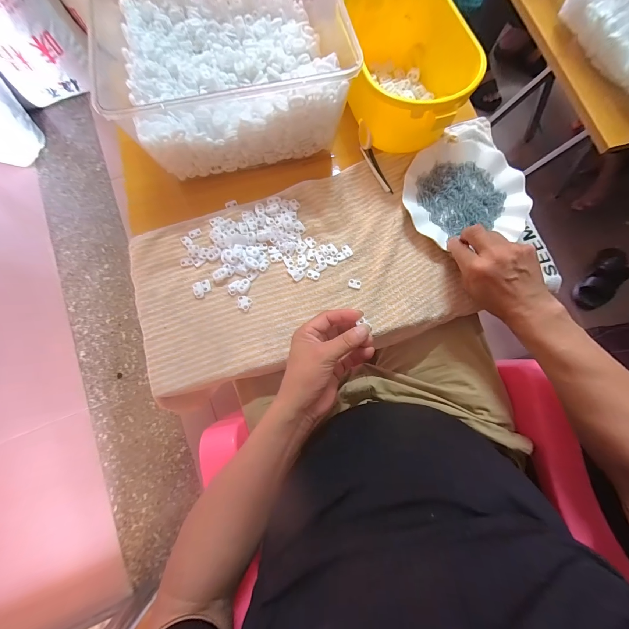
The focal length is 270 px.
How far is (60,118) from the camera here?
1109 millimetres

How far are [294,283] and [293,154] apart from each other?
20.4 cm

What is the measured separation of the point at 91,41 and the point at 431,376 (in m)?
1.685

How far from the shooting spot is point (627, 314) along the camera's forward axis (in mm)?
953

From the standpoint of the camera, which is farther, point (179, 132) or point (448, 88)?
point (448, 88)

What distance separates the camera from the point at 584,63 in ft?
1.634

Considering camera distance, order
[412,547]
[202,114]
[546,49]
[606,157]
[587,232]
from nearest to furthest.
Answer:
[412,547] < [202,114] < [546,49] < [606,157] < [587,232]

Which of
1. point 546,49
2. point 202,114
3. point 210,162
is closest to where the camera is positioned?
point 202,114

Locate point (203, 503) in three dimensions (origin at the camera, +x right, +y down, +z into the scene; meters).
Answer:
(-0.117, 0.199, 0.287)

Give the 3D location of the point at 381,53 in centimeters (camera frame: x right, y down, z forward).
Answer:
(11.5, -44.9, 46.7)

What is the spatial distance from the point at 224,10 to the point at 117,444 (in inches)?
40.54

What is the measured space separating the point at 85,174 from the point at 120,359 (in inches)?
28.94

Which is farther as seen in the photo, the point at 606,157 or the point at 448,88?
the point at 606,157

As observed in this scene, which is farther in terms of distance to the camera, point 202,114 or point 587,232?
point 587,232

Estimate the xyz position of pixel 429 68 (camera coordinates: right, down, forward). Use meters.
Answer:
(0.187, -0.402, 0.444)

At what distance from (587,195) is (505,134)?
1.479 feet

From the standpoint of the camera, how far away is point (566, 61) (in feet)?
1.666

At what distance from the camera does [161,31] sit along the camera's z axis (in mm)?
398

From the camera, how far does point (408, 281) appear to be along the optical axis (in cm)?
39.9

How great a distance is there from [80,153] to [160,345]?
1.182 m

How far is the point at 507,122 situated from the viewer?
3.720 ft

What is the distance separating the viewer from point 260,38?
41.3 cm

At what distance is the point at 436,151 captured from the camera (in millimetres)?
425
